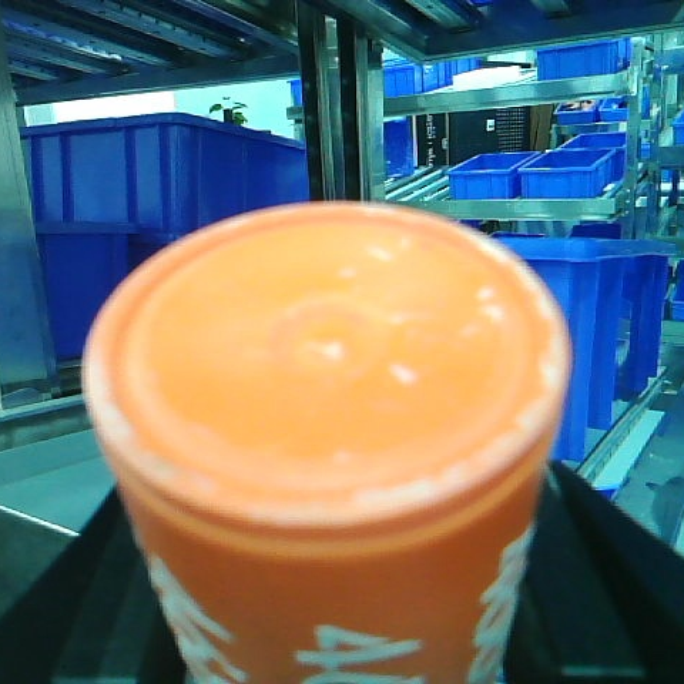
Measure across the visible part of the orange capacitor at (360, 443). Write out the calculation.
Real span ~ 4.6 cm
Opposite edges: (100, 443), (553, 443)
Span in the image = 553 - 100 = 453 px
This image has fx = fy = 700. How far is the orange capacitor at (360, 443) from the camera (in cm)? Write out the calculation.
Distance from the camera = focal length * real span / span in the image = 700 * 4.6 / 453 = 7.1 cm
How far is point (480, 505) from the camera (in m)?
0.07
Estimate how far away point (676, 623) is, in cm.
7.1
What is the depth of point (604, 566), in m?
0.09
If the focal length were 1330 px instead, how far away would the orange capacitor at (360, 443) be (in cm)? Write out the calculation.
Distance from the camera = focal length * real span / span in the image = 1330 * 4.6 / 453 = 13.5 cm
